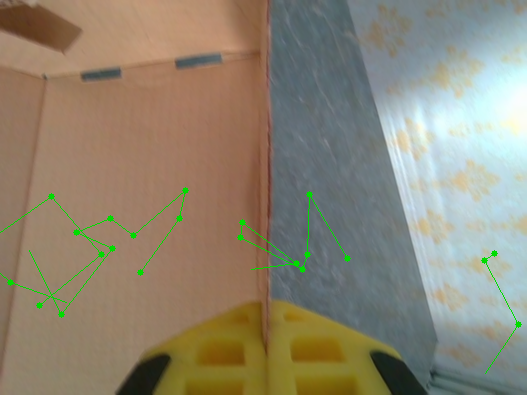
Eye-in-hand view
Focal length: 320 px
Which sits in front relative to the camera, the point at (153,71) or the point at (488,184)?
the point at (153,71)
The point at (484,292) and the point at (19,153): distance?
59.5 cm
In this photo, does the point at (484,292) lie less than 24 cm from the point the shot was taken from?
no
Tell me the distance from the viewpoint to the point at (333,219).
33.6 cm
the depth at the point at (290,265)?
27.7 cm
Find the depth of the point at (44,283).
12.8 cm
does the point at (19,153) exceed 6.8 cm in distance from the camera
yes
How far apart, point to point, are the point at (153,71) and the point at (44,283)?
9.5 cm
